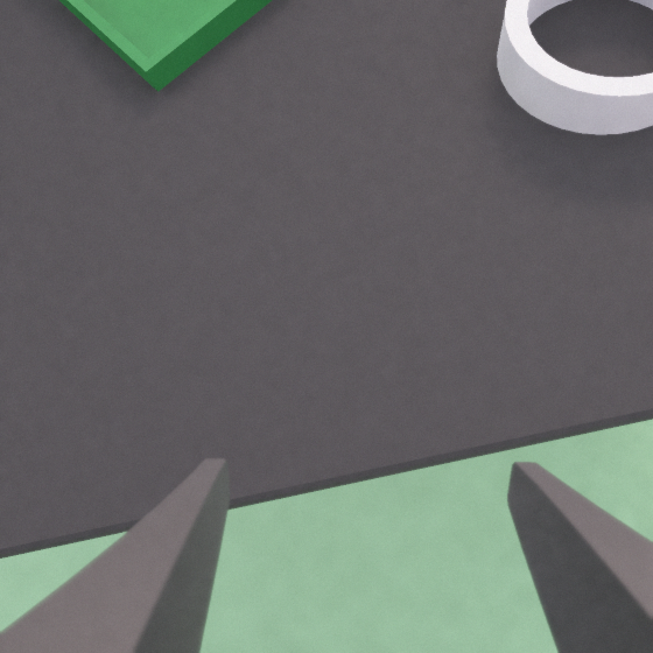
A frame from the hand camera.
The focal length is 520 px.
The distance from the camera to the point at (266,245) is 246mm.
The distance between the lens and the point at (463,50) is 266mm.
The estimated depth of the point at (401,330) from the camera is 222mm.
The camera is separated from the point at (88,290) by 253mm.
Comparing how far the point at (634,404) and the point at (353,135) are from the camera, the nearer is the point at (634,404).
